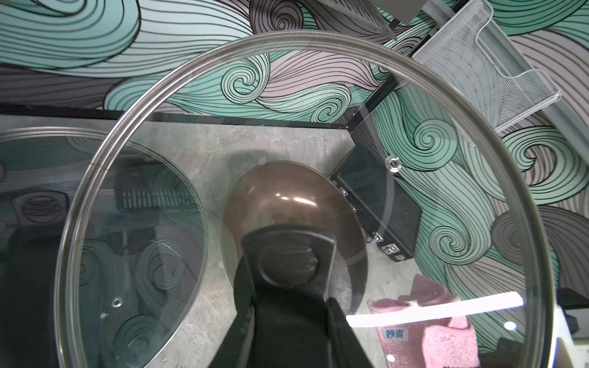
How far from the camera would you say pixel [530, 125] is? 44.5 centimetres from the camera.
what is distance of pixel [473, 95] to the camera Close to 48.2 centimetres.
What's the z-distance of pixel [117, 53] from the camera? Looks like 35.7 centimetres.
